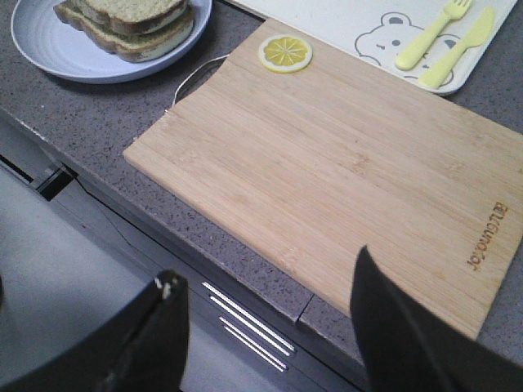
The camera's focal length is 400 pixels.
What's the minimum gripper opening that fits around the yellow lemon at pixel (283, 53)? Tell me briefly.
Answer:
The yellow lemon at pixel (283, 53): about 5.7 centimeters.
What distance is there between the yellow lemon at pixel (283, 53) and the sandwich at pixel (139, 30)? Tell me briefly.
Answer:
Around 15.4 centimeters, point to point.
